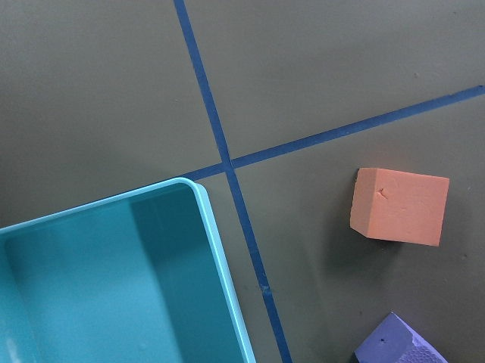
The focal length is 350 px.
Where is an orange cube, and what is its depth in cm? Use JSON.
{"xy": [399, 205], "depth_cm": 30.4}
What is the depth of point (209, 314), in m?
0.37
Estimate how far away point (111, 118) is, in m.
0.36
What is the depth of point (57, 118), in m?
0.36
